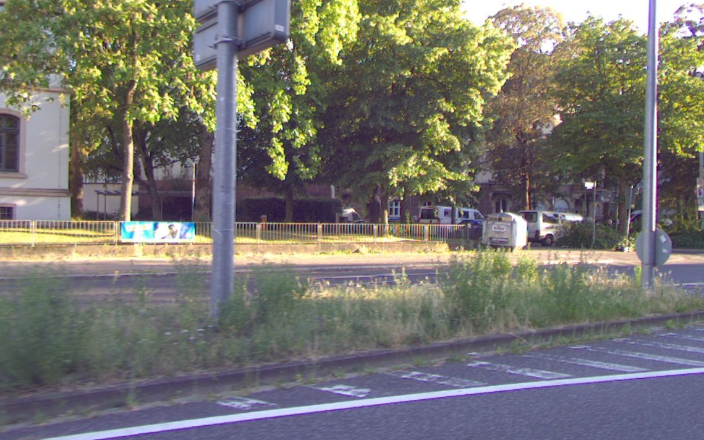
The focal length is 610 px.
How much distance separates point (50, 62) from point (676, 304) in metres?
18.0

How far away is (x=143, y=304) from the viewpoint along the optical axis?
19.9 ft

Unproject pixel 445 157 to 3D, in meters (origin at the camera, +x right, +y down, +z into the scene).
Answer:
(3.96, -2.62, 27.15)

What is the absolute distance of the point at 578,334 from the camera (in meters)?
7.46

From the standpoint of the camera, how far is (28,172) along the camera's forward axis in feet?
73.4

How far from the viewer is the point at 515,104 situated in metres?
50.2

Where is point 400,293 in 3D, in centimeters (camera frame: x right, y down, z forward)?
(58, 86, 765)

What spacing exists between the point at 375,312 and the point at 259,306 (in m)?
1.39

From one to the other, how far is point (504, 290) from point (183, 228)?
1459cm

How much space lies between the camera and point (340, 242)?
77.1ft

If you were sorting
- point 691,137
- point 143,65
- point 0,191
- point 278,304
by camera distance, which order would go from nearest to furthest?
point 278,304 → point 143,65 → point 0,191 → point 691,137

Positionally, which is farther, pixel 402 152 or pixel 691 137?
pixel 691 137

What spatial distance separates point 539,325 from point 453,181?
20.0 m

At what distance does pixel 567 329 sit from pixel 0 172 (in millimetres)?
21585

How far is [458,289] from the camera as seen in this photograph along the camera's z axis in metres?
6.93

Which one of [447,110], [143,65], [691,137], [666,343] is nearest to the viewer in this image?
[666,343]

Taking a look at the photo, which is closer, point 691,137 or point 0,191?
point 0,191

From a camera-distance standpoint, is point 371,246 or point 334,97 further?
point 334,97

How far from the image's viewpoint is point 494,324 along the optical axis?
7110 millimetres

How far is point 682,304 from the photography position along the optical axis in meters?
9.39

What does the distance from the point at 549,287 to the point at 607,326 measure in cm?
77

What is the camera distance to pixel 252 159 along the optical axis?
2939cm

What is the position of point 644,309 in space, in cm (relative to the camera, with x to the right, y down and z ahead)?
(385, 114, 881)
